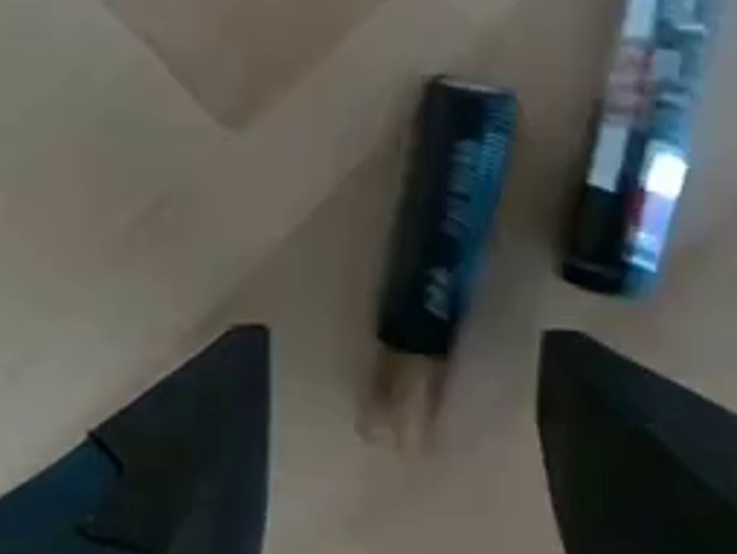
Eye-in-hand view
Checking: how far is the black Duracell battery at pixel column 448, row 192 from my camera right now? about 0.103 m
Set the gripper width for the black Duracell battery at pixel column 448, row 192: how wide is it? about 0.010 m
